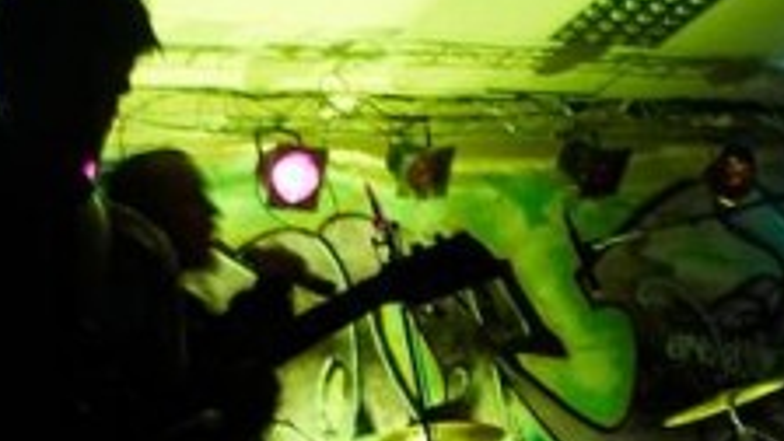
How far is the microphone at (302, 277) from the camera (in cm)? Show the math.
Edge pixels: (214, 246), (337, 292)
Physical size across the view: about 24.0 cm
Apparent size = sqrt((337 - 214)^2 + (292 - 246)^2) = 131 px
Focal length: about 1340 px
Depth = focal length * physical size / apparent size = 1340 * 24.0 / 131 = 245.5 cm
